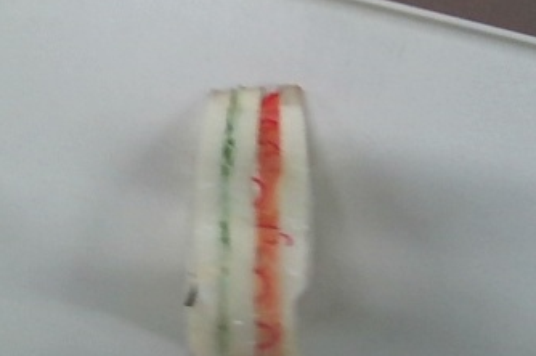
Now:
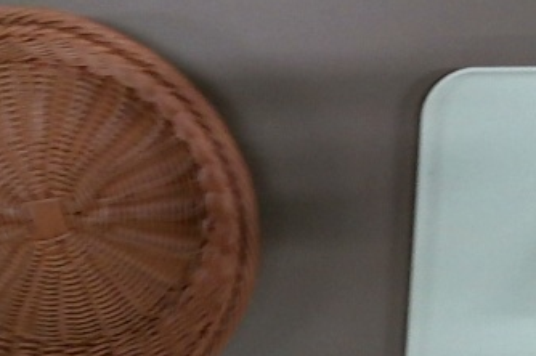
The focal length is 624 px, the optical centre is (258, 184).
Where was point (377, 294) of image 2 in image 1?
out of view
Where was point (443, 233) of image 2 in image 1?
out of view
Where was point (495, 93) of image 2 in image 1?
out of view
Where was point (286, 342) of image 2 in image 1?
out of view
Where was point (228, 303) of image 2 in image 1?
out of view
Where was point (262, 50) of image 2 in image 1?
out of view
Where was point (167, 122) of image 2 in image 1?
out of view
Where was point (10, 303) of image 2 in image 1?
out of view
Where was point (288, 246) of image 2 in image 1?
out of view
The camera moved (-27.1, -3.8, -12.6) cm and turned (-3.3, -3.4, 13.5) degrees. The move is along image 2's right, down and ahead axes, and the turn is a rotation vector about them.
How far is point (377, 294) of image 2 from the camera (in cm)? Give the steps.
In image 1: out of view, so can't triangulate
Depth by eye ≈ 47.8 cm
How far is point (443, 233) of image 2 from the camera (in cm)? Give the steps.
In image 1: out of view, so can't triangulate
Depth by eye ≈ 46.0 cm
